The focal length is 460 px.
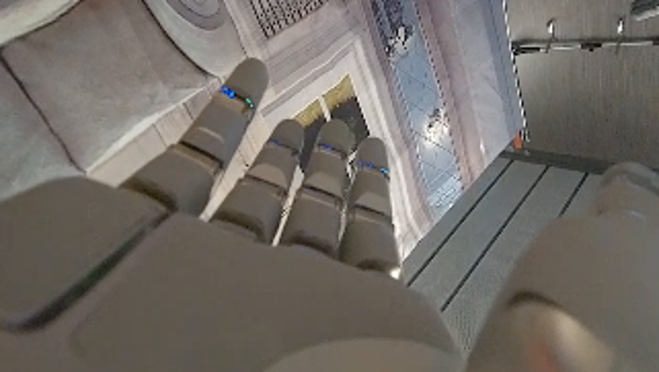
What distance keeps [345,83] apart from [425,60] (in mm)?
209

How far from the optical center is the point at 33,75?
54.2cm

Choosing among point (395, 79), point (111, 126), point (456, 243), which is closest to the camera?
point (111, 126)

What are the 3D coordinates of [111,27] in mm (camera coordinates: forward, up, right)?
(597, 186, -268)

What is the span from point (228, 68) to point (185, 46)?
0.222 feet

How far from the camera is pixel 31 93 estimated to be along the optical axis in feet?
1.78

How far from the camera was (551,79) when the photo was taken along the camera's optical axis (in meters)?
1.91

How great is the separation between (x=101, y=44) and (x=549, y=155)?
2008 mm

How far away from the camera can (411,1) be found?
0.88m

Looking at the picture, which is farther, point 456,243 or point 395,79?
point 456,243

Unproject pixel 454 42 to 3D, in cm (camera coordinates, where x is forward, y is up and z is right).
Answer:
(96.2, 29.6, 28.1)

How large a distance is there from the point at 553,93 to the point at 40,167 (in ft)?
6.43

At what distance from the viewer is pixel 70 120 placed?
574 mm

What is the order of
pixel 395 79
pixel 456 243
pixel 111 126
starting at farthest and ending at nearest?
pixel 456 243, pixel 395 79, pixel 111 126

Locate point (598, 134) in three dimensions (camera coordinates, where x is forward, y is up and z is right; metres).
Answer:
(1.887, 0.212, 1.204)

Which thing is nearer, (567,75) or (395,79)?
(395,79)

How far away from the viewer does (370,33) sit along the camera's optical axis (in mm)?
836

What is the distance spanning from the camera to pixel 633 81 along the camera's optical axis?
67.00 inches

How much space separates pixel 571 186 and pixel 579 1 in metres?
0.71

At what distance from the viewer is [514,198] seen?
1.89 metres

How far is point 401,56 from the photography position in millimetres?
888
